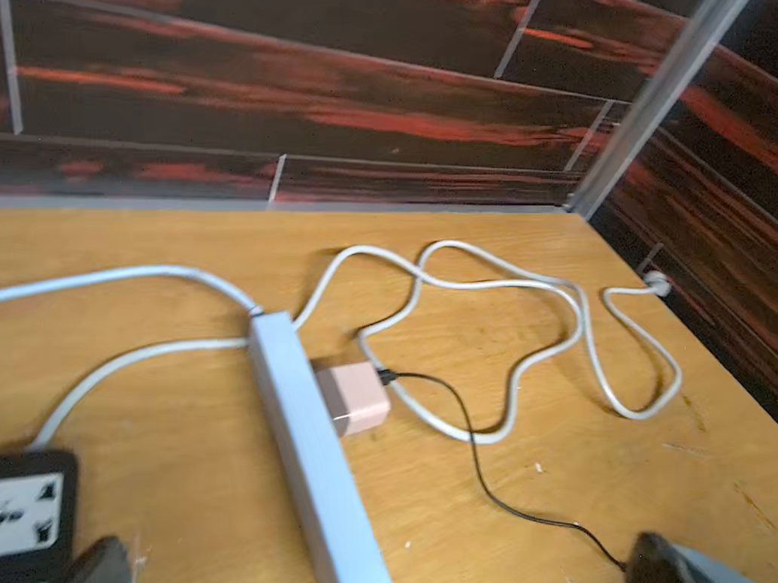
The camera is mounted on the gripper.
Estimate the left/right move needed to align the gripper with the power strip @ column 11, row 550. Answer in inches. Digits only. Use signs: + is right. -6.4
Still short of the power strip @ column 11, row 550 after the jaws advance 1.8 inches straight ahead? (Y/N) Y.
